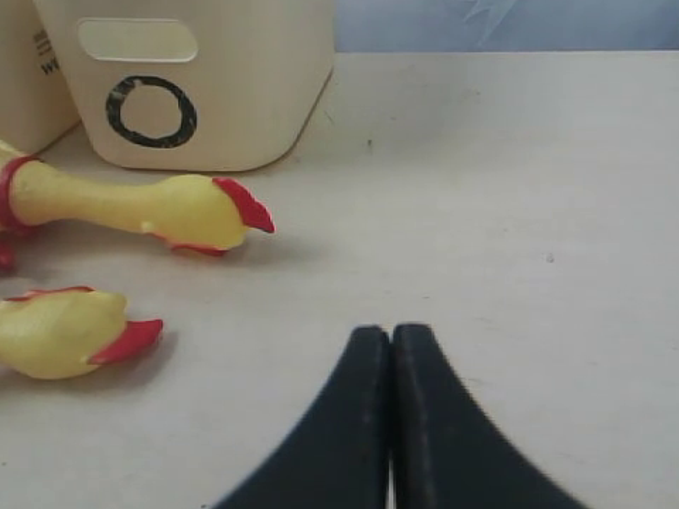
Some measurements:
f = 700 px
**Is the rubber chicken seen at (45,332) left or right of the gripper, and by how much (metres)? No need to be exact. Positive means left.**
0.16

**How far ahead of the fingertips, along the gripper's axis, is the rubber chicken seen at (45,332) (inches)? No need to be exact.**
8

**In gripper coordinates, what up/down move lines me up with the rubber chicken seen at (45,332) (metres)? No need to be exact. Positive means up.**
-0.11

